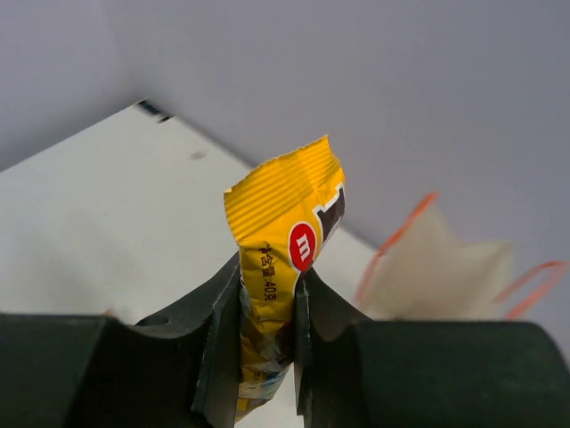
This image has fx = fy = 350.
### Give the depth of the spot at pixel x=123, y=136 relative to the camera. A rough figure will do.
It's 82 centimeters away.

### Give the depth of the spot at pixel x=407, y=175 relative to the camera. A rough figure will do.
It's 51 centimeters away.

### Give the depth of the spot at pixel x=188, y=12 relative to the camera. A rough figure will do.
It's 61 centimeters away.

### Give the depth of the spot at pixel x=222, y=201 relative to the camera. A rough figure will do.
It's 71 centimeters away.

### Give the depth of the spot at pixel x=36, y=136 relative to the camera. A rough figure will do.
It's 79 centimeters away.

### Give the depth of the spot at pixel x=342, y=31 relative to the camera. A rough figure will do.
It's 44 centimeters away.

